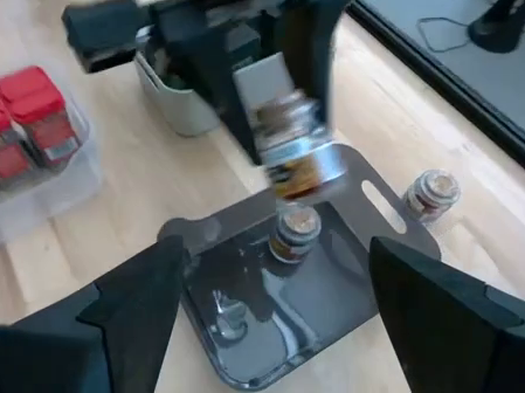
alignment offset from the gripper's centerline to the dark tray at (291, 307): right: 3.5 cm, then down: 17.1 cm
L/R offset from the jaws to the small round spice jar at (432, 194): right: 16.9 cm
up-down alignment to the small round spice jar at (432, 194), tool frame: down: 7.8 cm
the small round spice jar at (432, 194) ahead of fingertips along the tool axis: 23.7 cm
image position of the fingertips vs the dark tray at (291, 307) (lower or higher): higher
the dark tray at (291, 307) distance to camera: 34.7 cm
